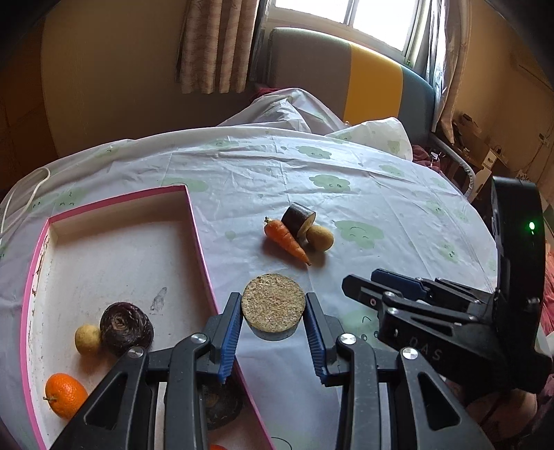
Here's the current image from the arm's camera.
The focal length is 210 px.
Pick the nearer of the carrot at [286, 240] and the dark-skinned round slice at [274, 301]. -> It's the dark-skinned round slice.
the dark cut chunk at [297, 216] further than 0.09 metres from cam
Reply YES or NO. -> YES
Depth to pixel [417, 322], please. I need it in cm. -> Depth: 8.8 centimetres.
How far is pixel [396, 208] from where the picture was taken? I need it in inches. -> I'd estimate 11.7 inches.
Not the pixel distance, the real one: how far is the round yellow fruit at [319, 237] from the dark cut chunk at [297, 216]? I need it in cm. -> About 3.0 centimetres.
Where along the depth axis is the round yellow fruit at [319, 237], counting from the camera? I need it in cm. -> Somewhere near 20.5 centimetres.
